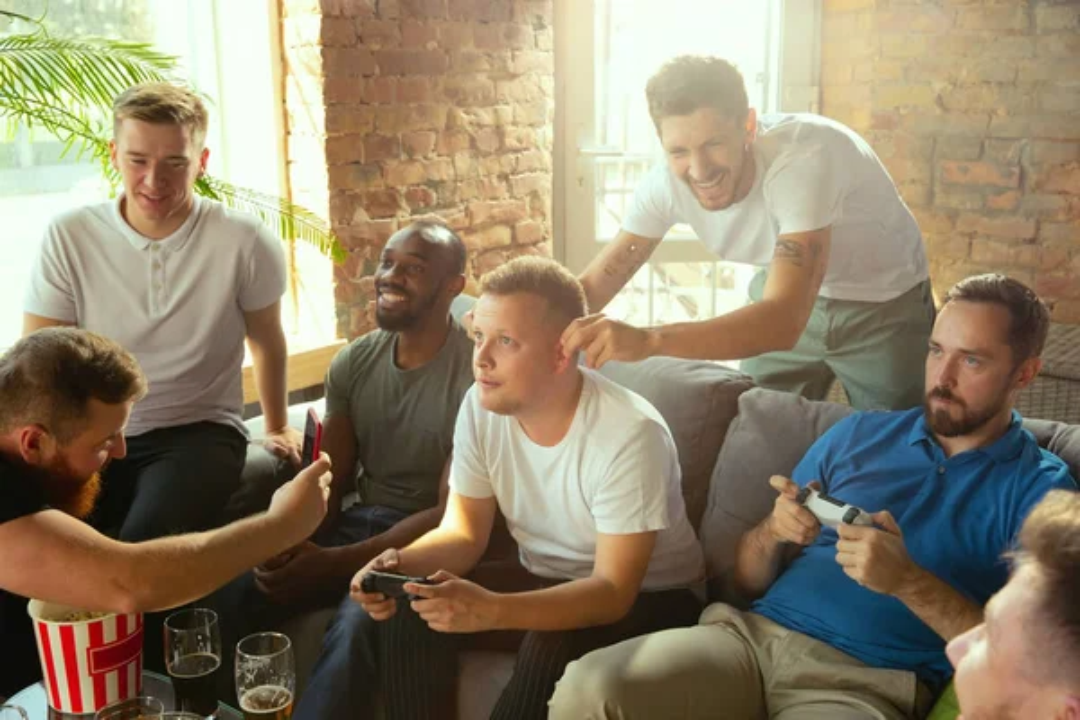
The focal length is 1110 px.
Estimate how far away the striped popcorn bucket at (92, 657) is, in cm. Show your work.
Edge pixels: (34, 637), (143, 637)
True span ≈ 15.1 cm
Span in pixels = 143 - 34 = 109 px
Distance from the camera = focal length × true span / span in pixels = 1110 × 15.1 / 109 = 153.8 cm
